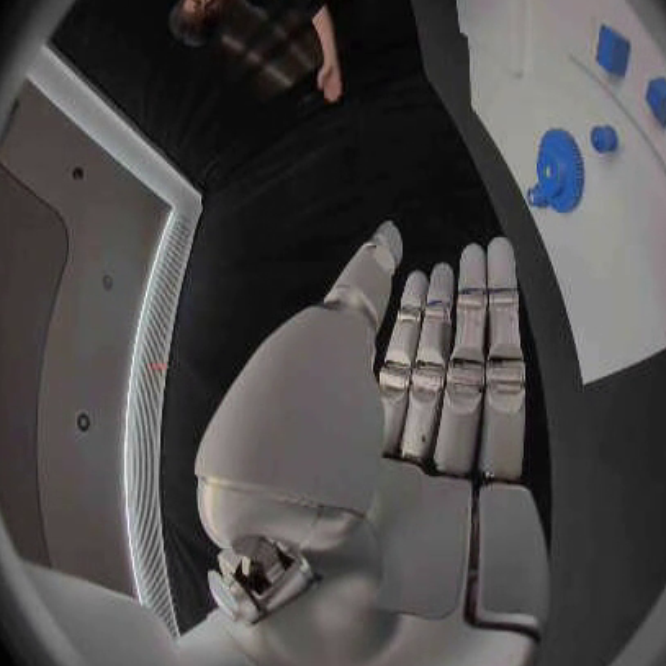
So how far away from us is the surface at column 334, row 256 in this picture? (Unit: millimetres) Relative to the camera, the surface at column 334, row 256 sits at a depth of 812mm.
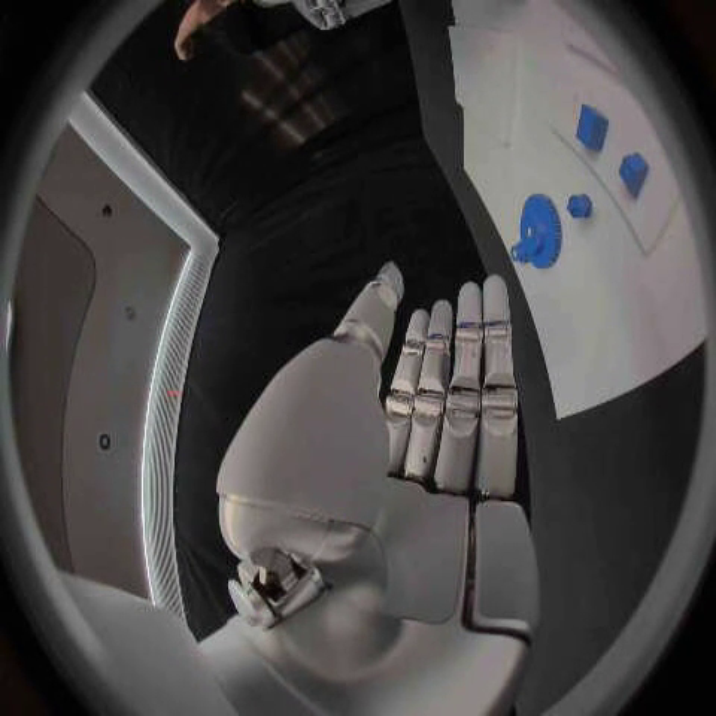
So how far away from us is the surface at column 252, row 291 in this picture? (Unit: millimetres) Relative to the camera, the surface at column 252, row 291 sits at a depth of 1040mm.
